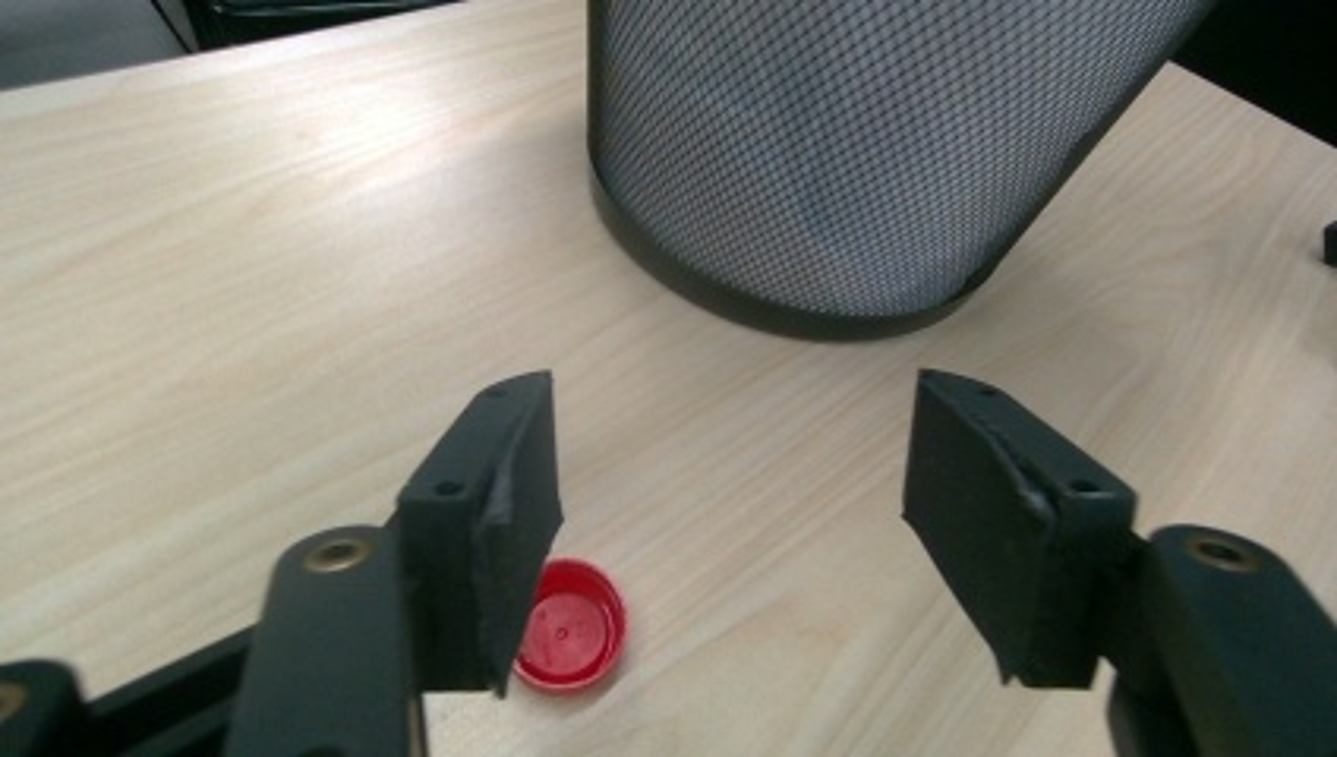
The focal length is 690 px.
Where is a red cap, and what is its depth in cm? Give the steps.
Location: (578, 616)
Endpoints: (558, 691), (594, 570)
Size in pixels = sqrt((594 - 558)**2 + (691 - 570)**2) = 126 px
Actual size ~ 3.1 cm
Depth = focal length * actual size / size in pixels = 690 * 3.1 / 126 = 17.0 cm
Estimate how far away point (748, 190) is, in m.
0.220
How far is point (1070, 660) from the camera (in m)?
0.075
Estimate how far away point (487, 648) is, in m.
0.074
